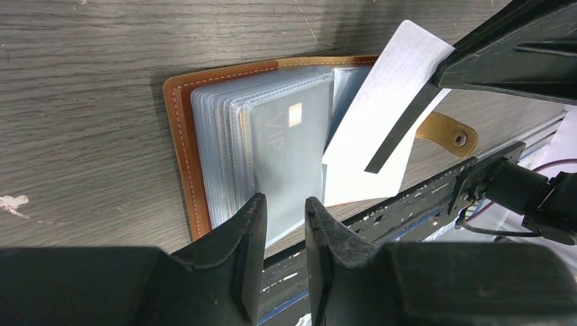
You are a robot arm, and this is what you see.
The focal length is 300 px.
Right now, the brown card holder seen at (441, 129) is 4.8in from the gripper tips.
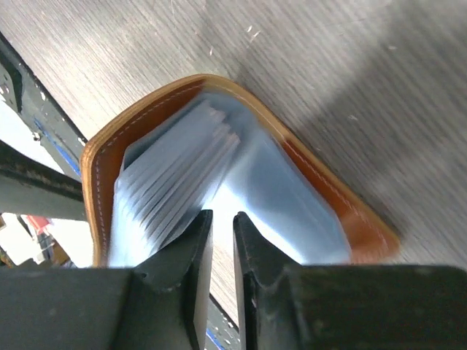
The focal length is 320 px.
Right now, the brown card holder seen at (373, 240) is 2.6in from the gripper tips.
